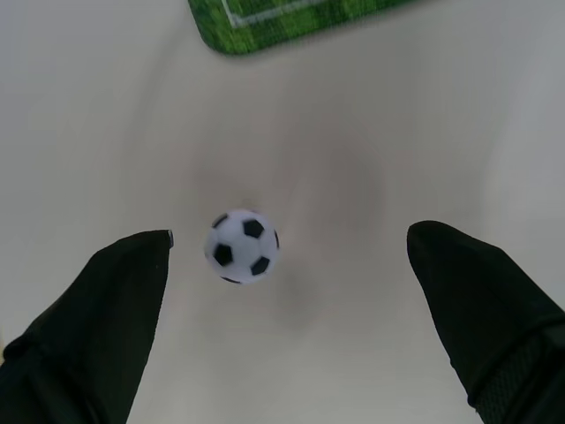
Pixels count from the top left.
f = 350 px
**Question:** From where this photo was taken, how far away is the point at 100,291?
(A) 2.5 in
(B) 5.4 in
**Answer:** (A)

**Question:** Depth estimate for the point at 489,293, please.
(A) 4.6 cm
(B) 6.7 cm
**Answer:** (B)

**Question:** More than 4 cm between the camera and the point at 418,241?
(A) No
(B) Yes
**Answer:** (B)

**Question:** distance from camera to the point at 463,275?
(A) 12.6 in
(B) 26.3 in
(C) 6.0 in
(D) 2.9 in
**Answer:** (D)

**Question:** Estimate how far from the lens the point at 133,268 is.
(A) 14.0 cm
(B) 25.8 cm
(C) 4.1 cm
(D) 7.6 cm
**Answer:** (D)

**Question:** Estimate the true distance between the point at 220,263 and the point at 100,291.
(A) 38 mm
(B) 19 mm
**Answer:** (A)

